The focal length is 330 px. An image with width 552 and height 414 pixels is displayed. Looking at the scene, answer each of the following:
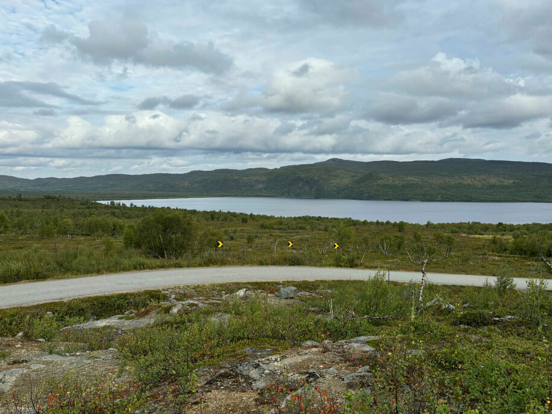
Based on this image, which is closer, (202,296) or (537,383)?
(537,383)

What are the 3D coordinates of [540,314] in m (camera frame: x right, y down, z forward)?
(6.90, 2.82, 8.57)

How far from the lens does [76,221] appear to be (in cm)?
4891

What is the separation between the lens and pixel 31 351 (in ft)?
25.2

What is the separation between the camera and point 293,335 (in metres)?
7.62

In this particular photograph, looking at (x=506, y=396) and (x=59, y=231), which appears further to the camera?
(x=59, y=231)

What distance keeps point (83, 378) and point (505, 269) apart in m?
17.0

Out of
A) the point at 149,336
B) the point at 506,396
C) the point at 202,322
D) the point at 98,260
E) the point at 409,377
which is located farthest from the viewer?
the point at 98,260

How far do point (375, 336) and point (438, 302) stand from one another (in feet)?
15.5

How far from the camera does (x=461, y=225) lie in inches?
2342

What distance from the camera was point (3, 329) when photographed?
9500 millimetres

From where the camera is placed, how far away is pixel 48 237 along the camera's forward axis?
38303 millimetres

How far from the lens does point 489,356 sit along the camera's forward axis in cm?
476

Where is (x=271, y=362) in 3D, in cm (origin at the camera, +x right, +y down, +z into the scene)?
(-8, 280, 596)

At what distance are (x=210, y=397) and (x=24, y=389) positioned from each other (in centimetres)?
330

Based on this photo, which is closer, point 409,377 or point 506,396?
point 506,396

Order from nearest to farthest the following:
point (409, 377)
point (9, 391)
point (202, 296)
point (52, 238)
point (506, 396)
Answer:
1. point (506, 396)
2. point (409, 377)
3. point (9, 391)
4. point (202, 296)
5. point (52, 238)

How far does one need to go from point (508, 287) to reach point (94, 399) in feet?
51.5

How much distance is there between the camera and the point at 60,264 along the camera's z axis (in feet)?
54.9

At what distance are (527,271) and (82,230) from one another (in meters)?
48.5

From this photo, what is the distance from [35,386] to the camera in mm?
5631

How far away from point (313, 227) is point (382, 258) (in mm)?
25332

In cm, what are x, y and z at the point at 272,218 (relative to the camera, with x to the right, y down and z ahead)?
(-68, 240, 6574)
